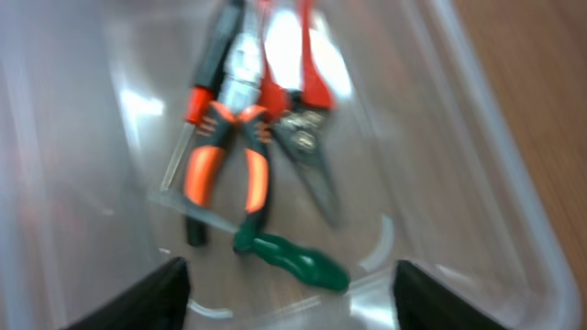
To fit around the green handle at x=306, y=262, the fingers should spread 1.8cm.
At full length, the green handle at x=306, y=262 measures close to 6.5cm.
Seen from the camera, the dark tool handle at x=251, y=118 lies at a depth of 18.3cm.
